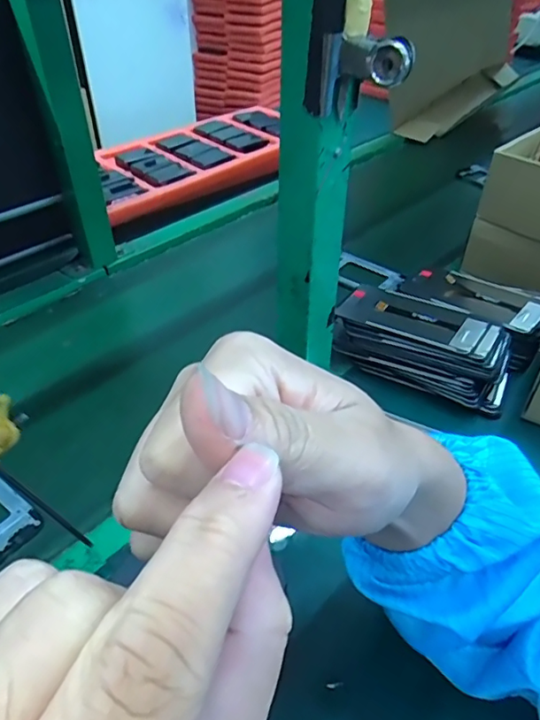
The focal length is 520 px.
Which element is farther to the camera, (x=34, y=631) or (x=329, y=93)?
(x=329, y=93)

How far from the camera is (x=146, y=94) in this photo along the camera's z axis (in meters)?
1.88

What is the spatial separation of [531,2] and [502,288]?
5.567ft

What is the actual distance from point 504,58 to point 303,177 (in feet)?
4.50

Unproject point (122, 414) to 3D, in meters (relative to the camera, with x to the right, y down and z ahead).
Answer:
(-0.166, 0.061, 0.591)

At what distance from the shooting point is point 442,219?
1.01 metres

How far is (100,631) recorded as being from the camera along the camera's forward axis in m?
0.09

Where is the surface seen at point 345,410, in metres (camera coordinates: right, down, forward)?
(0.022, 0.015, 0.154)

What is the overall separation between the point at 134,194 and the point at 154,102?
1324 mm

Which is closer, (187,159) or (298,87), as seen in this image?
(298,87)

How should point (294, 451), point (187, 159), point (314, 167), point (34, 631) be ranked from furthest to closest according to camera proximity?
1. point (187, 159)
2. point (314, 167)
3. point (294, 451)
4. point (34, 631)

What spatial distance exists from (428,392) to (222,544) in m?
0.50

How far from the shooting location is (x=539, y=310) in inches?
22.86

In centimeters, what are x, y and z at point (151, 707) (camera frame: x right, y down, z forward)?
(-1.7, 5.1, 7.6)

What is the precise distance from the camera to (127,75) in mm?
1836

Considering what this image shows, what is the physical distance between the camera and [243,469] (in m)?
0.11

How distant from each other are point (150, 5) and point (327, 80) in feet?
5.65

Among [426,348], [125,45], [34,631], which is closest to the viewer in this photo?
[34,631]

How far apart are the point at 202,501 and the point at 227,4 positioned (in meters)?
2.53

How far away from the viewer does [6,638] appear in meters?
0.09

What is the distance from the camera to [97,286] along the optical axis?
76.3cm

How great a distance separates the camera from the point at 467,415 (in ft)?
1.78
